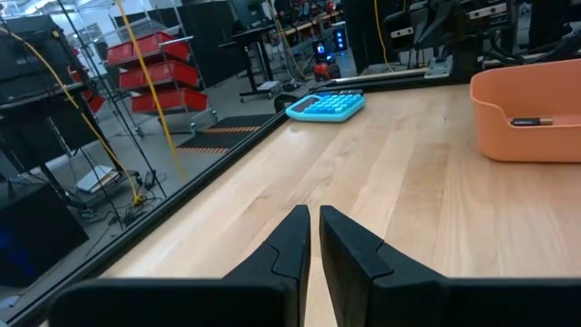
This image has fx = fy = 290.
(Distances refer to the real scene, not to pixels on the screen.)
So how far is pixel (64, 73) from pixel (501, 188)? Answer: The distance is about 9.4 feet.
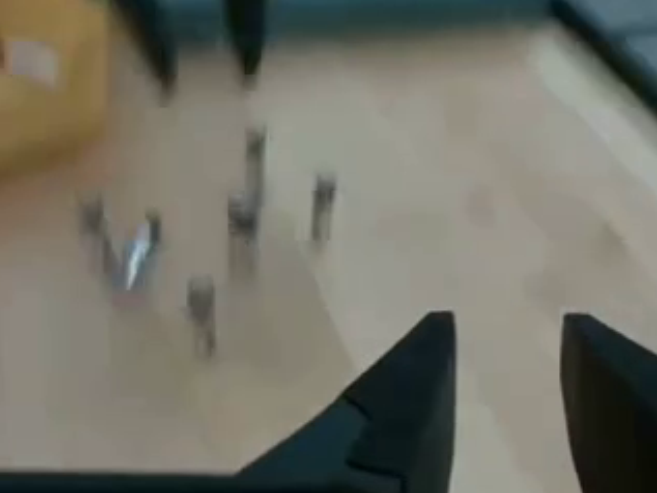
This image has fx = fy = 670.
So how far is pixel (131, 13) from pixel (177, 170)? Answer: The distance is about 0.5 feet.
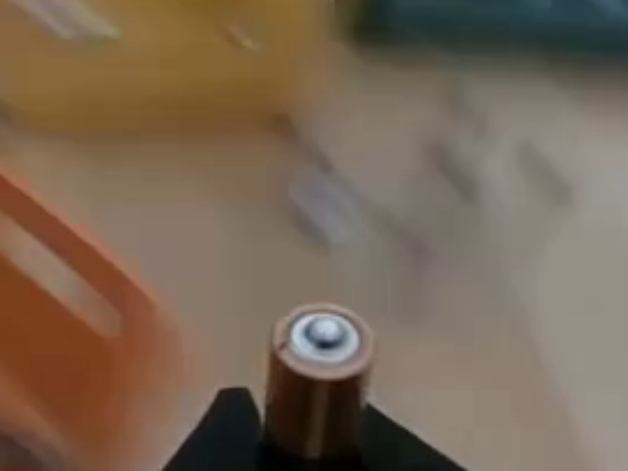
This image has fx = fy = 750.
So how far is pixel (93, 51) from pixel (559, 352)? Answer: The distance is about 0.8 feet.
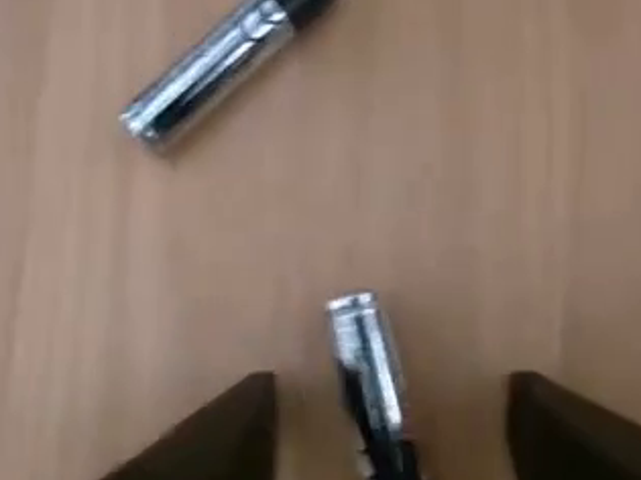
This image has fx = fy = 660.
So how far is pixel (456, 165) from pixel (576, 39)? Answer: The distance is about 0.1 feet.
